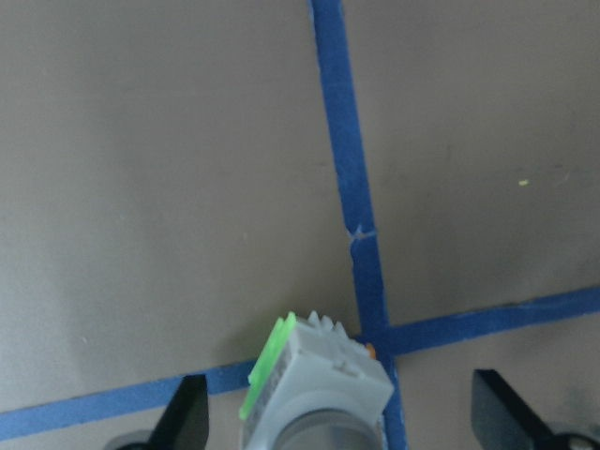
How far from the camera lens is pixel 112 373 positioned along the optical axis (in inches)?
5.66

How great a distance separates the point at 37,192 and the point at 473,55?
142 mm

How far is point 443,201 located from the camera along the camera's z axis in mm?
145

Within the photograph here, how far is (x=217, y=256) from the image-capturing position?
0.14 meters

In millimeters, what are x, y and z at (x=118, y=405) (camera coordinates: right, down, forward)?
(-63, 62, 146)

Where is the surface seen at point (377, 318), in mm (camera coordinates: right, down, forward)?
(25, 33, 150)

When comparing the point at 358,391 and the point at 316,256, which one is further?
the point at 316,256

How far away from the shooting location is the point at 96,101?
128mm

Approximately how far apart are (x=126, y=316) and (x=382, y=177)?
9.5 cm

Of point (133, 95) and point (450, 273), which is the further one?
point (450, 273)

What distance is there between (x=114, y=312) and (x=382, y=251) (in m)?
0.09

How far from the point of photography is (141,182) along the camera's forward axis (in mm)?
134

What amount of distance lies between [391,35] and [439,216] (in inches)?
2.36

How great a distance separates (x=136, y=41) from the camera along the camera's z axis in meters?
0.13

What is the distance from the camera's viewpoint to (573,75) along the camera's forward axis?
142mm

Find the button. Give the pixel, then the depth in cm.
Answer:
(314, 384), 11.9 cm

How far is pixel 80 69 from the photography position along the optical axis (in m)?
0.13
